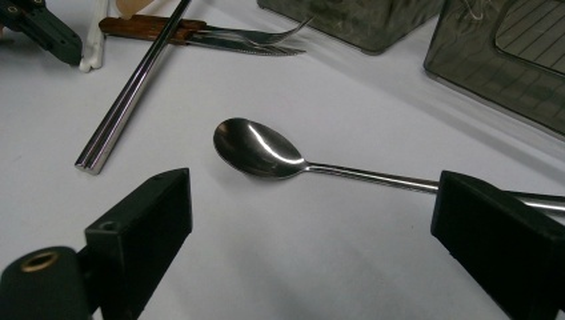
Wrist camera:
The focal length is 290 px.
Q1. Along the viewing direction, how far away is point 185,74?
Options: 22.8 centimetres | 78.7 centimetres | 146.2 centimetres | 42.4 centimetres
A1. 22.8 centimetres

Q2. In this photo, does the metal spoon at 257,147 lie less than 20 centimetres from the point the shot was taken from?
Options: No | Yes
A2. Yes

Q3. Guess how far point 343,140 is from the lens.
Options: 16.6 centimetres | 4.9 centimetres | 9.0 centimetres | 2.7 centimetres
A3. 16.6 centimetres

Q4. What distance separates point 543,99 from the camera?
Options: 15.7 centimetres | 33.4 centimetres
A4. 15.7 centimetres

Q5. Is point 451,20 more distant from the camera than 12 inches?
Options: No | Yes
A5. No

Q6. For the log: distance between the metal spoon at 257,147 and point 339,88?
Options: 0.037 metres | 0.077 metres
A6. 0.077 metres

